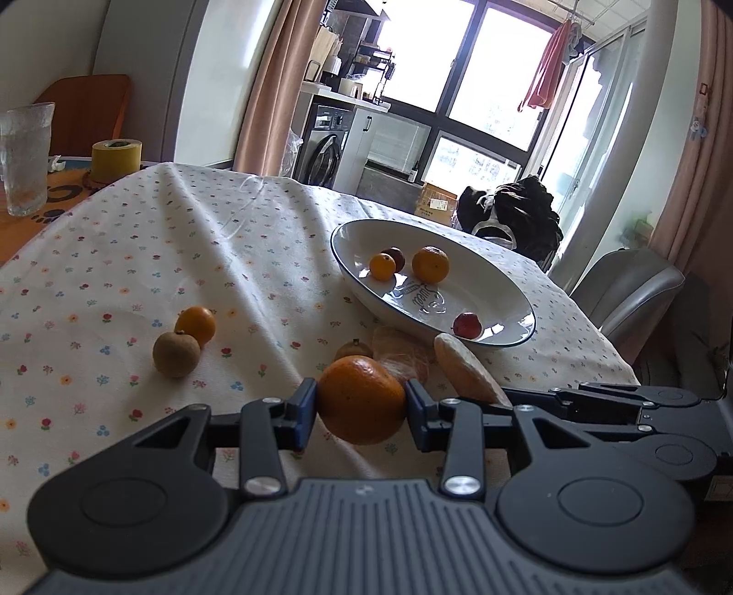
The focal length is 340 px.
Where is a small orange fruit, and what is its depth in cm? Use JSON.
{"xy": [431, 265], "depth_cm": 34.3}
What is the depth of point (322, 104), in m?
1.524
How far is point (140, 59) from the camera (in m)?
0.658
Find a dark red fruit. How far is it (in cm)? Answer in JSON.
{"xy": [467, 325], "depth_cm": 27.6}
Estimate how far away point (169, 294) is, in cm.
22.1
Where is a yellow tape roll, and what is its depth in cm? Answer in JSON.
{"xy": [115, 159], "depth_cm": 34.4}
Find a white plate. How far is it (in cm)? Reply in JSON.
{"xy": [441, 302], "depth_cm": 33.2}
